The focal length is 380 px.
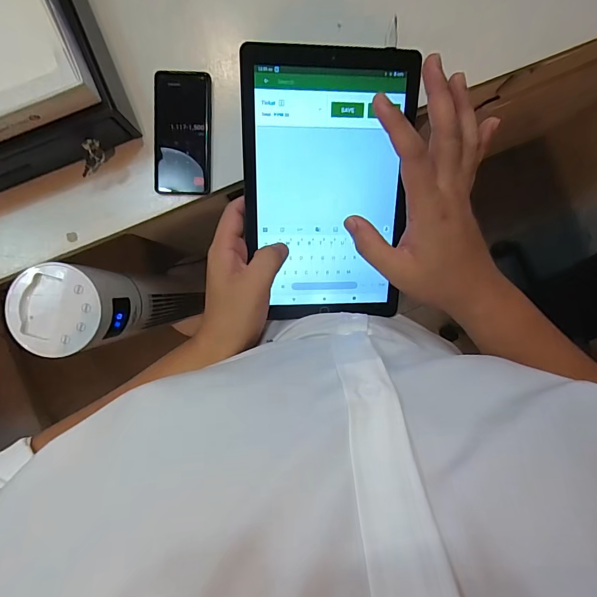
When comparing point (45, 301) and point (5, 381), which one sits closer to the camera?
point (45, 301)

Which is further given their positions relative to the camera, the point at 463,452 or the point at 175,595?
the point at 463,452

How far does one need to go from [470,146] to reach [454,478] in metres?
0.25

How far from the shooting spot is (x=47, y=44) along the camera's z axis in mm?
390

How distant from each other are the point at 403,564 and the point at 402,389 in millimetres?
94

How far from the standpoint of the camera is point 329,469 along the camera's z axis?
174 mm

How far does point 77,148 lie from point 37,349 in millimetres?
284

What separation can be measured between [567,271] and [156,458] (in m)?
1.25

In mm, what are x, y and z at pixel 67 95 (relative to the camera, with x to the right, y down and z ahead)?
(-250, -220, 406)

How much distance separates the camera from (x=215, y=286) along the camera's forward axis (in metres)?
0.34

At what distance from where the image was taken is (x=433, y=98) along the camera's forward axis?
0.920ft

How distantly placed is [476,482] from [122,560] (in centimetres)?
14.9

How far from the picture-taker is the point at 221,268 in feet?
1.10

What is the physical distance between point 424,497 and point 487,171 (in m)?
1.51

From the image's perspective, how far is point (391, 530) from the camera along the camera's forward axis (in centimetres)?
14.6

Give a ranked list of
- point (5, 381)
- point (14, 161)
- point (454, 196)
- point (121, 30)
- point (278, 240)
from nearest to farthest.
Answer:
point (454, 196), point (278, 240), point (14, 161), point (121, 30), point (5, 381)

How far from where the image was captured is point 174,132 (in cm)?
52.1

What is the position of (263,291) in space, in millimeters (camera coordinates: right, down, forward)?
(-30, -6, 322)

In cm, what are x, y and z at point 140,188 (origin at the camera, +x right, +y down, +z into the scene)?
(-22.1, -15.5, 52.7)

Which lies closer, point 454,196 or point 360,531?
point 360,531

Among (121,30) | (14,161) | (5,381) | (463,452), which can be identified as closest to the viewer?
(463,452)

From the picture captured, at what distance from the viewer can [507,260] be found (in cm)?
137.0

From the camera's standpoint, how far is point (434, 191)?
0.28 metres
